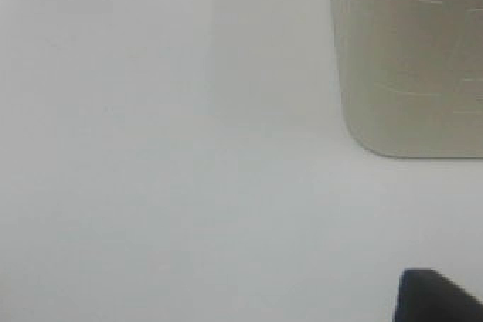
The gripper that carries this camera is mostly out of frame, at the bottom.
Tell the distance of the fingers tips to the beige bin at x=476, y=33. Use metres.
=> 0.285 meters
